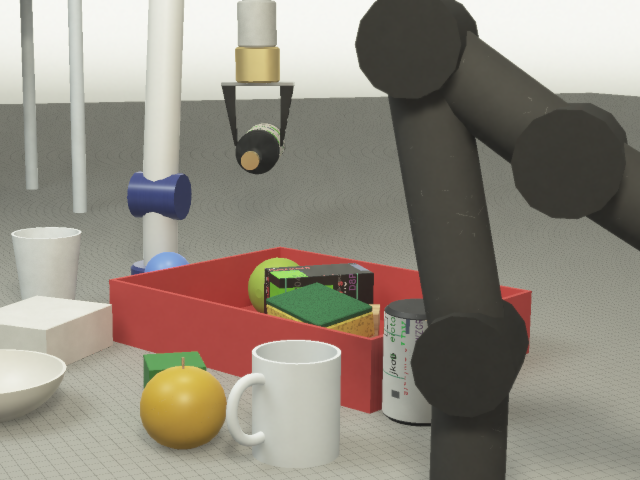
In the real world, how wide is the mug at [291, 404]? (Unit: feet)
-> 0.3 ft
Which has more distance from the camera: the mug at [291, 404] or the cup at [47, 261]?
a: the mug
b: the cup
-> b
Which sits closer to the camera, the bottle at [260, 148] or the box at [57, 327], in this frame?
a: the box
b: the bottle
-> a
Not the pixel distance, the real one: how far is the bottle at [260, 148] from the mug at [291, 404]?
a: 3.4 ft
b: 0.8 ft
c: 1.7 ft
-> a
